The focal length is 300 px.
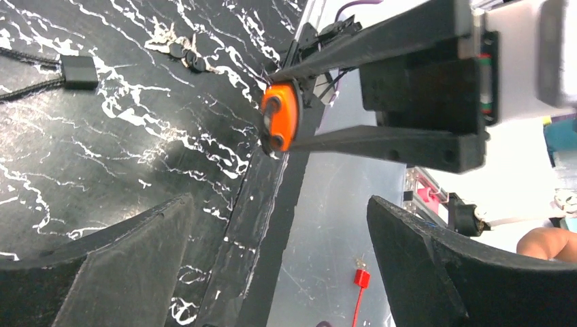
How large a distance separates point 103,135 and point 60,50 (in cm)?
10.3

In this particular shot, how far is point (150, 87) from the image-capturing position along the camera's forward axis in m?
0.389

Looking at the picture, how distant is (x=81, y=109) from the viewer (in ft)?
1.084

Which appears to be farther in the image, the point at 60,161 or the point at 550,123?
the point at 550,123

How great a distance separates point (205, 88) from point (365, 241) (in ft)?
1.564

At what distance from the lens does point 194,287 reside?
387 mm

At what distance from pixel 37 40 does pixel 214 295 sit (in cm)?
36.8

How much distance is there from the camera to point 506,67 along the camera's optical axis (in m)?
0.146

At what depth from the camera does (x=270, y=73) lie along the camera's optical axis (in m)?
0.548

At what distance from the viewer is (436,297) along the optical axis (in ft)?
0.274

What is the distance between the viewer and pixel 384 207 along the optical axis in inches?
4.96

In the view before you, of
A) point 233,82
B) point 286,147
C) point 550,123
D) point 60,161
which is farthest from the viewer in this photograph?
point 550,123

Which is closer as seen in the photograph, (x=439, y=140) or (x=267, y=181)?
(x=439, y=140)

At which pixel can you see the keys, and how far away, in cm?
(177, 48), 41.7 cm

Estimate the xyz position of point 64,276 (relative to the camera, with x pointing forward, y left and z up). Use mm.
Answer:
(63, 47, -24)

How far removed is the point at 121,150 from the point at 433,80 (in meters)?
0.337

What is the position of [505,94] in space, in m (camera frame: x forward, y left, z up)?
(0.149, -0.114, 0.037)

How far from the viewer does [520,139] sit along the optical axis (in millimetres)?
2080
